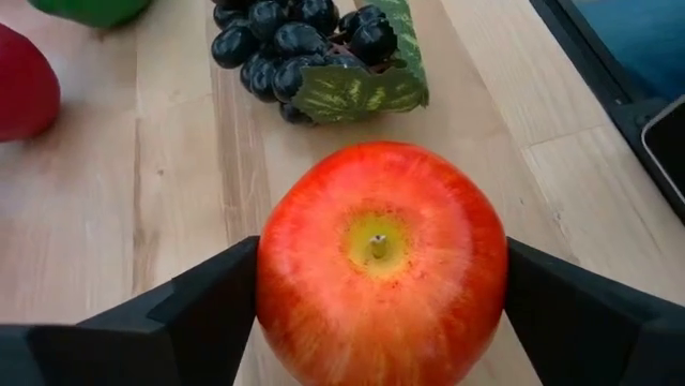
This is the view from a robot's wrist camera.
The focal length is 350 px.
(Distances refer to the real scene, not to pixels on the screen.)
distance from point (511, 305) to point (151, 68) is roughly 23.1 cm
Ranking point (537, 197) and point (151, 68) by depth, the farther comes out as point (151, 68).
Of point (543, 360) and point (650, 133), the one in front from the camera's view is point (543, 360).
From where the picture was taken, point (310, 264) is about 8.6 cm away.
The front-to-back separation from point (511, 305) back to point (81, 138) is 10.3 cm.
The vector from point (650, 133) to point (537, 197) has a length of 4.8 cm.
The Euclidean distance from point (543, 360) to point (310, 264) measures 6.0 cm.
